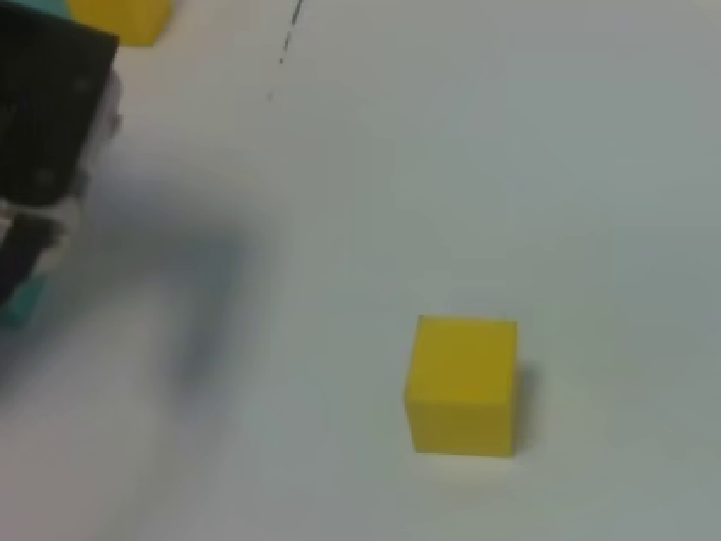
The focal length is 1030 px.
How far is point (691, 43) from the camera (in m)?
0.572
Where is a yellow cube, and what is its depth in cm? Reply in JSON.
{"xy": [462, 375], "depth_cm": 38.5}
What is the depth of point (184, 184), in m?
0.504
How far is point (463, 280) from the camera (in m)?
0.463
